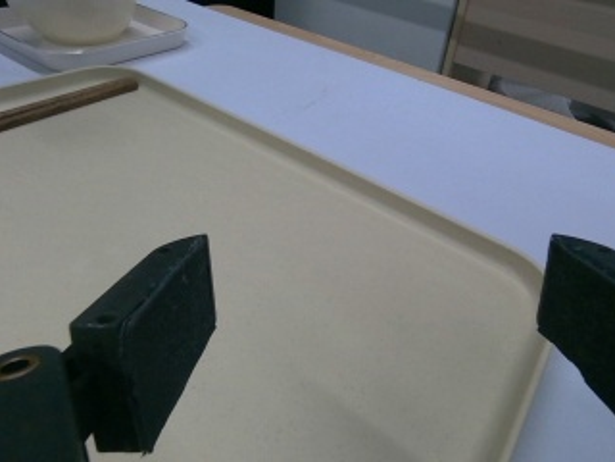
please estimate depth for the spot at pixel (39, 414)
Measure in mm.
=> roughly 53 millimeters
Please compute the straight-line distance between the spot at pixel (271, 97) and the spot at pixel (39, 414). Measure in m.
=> roughly 0.341 meters
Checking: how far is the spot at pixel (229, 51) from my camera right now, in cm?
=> roughly 44.6 centimeters
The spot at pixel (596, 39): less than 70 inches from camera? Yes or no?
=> yes
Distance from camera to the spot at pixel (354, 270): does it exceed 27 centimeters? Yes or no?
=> no
